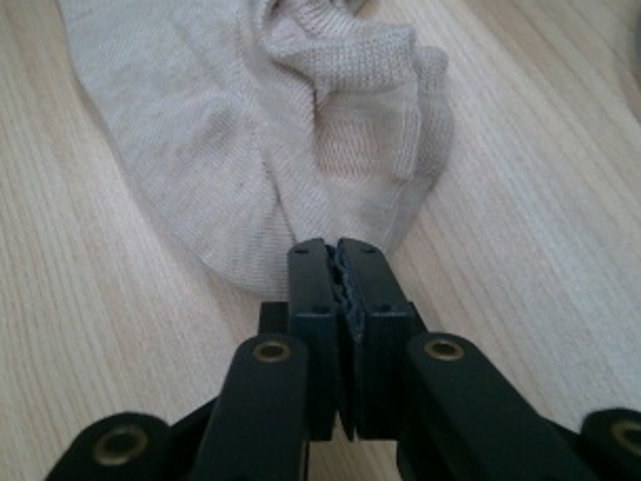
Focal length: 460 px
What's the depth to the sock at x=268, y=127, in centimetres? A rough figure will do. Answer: approximately 10 centimetres
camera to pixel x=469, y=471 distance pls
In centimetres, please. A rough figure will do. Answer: approximately 5 centimetres
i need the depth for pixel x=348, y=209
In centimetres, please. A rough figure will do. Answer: approximately 10 centimetres
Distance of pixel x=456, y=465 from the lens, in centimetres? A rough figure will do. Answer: approximately 5 centimetres
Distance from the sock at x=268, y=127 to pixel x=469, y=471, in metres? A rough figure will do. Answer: approximately 0.08 metres
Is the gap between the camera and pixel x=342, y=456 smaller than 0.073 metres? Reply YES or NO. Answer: NO
